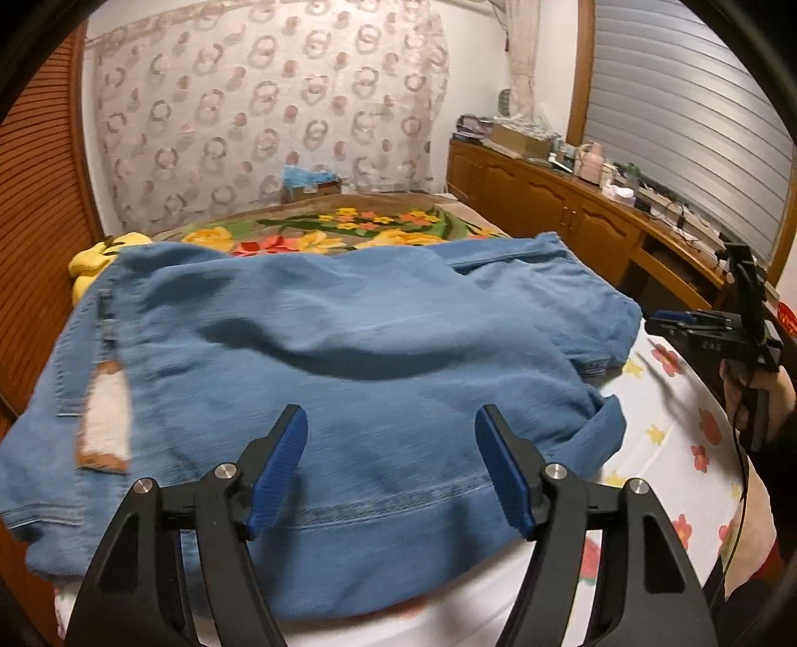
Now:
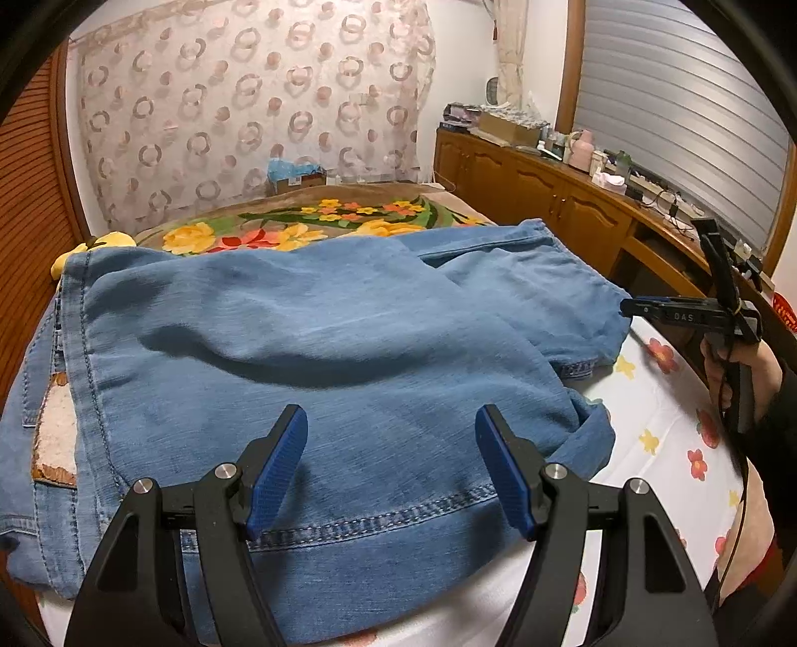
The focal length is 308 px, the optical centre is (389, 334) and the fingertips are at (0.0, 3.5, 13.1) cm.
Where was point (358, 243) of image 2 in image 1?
[397, 251]
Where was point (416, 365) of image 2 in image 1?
[459, 360]
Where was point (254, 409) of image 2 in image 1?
[312, 398]
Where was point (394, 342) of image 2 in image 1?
[439, 339]
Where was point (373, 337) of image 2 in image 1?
[419, 335]
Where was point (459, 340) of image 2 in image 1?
[495, 339]
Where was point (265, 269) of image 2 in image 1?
[317, 271]
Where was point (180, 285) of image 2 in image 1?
[242, 281]
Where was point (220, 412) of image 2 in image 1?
[281, 399]
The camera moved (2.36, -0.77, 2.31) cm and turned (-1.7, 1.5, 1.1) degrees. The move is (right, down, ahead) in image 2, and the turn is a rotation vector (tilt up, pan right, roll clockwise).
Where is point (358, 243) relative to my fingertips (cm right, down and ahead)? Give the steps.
Same point in image 1: (397, 251)
Lens distortion: small
With the camera's turn undone = (397, 251) rotated by (1.7, -1.5, -1.1) degrees = (387, 241)
Parallax in x = 387 - 358 = 29 px
Pixels from centre = 387 - 389 = -2 px
Depth = (focal length * move right - pixels from centre * move ahead) / parallax = (308 * 2.36 - (-2) * 2.31) / 29 = (726.88 - (-4.62)) / 29 = 731.5 / 29 = 25.2 cm
Right of the camera ~ -2.7 cm
Down from the camera ~ -7.8 cm
Offset = (right, down, depth) - fingertips = (-2.7, -7.8, 25.2) - (0.0, 3.5, 13.1) = (-2.7, -11.3, 12.1) cm
Between the fingers? no
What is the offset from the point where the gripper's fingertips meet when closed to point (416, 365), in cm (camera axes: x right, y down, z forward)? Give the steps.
Same point in image 1: (459, 360)
Lens distortion: small
With the camera's turn undone = (459, 360) rotated by (1.7, -1.5, -1.1) degrees = (451, 349)
Parallax in x = 451 - 416 = 35 px
Pixels from centre = 451 - 389 = 62 px
Depth = (focal length * move right - pixels from centre * move ahead) / parallax = (308 * 2.36 - 62 * 2.31) / 35 = (726.88 - 143.22) / 35 = 583.66 / 35 = 16.7 cm
Right of the camera = (x - centre x) * depth / focal length = (416 - 389) * 16.7 / 308 = 1.5 cm
Down from the camera = (y - centre y) * depth / focal length = (365 - 334) * 16.7 / 308 = 1.7 cm
Offset = (right, down, depth) - fingertips = (1.5, 1.7, 16.7) - (0.0, 3.5, 13.1) = (1.5, -1.8, 3.6) cm
Between the fingers? no
